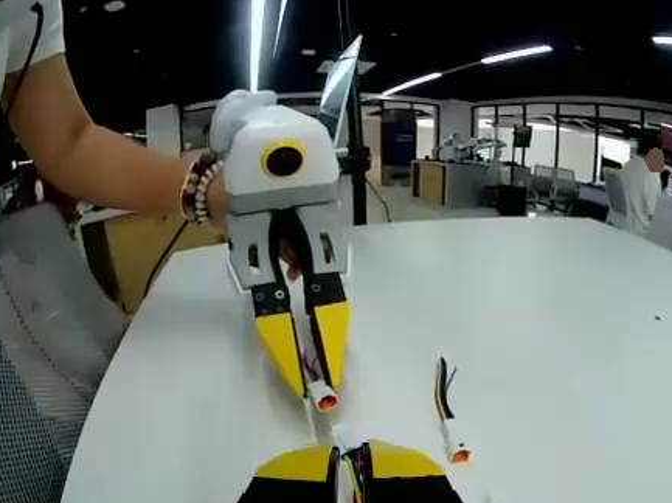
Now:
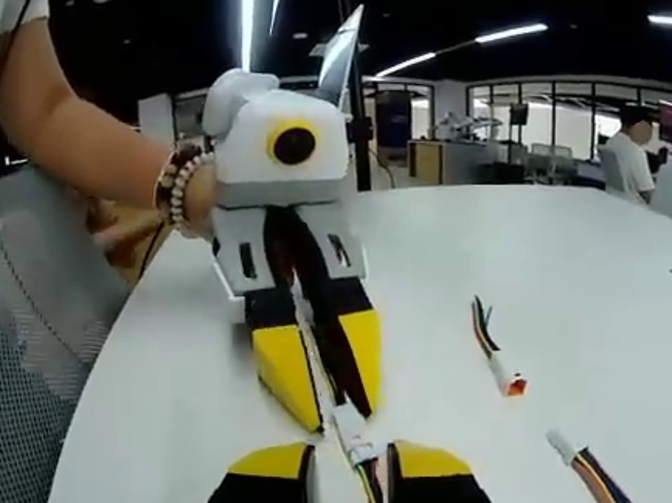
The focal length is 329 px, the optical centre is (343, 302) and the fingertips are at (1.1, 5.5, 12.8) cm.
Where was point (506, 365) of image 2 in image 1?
[454, 435]
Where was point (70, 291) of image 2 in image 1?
[72, 328]
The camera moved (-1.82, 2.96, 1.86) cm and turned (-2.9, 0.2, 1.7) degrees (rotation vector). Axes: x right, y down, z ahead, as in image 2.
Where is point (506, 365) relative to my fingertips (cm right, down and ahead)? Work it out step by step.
Match in image 1: (454, 435)
Lens distortion: too large to triangulate
Depth ≈ 15.3 cm
Right of the camera ≈ 8.4 cm
Down from the camera ≈ 3.2 cm
From the fingertips = (right, down, depth) − fingertips = (8.4, 3.2, 15.3) − (1.1, 5.5, 12.8) = (7.3, -2.3, 2.5) cm
Would the fingertips close on that exact spot? no
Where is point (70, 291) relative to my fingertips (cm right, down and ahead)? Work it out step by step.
Match in image 1: (72, 328)
Lens distortion: too large to triangulate
Depth ≈ 20.7 cm
Right of the camera ≈ -23.0 cm
Down from the camera ≈ -1.0 cm
From the fingertips = (right, down, depth) − fingertips = (-23.0, -1.0, 20.7) − (1.1, 5.5, 12.8) = (-24.1, -6.5, 7.9) cm
Would the fingertips close on that exact spot? no
